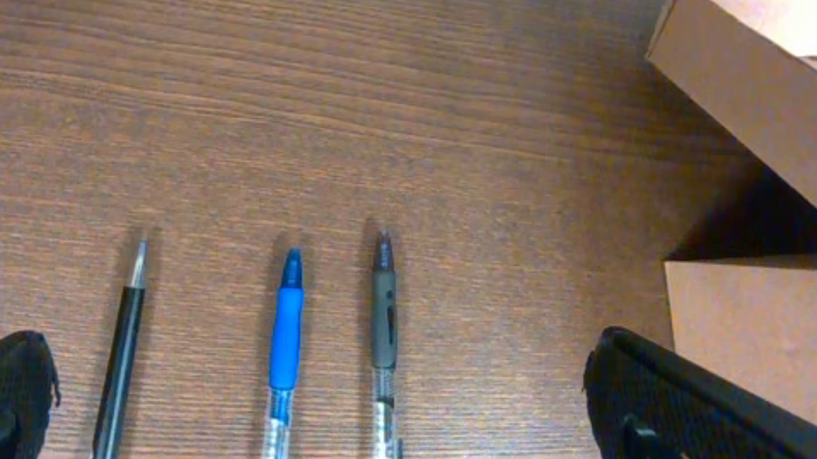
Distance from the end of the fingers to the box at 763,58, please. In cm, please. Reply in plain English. That's about 21.2 cm.
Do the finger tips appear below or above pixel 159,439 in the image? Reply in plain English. In the image, the finger tips are above pixel 159,439.
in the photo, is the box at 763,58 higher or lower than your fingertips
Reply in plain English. The box at 763,58 is higher in the photo.
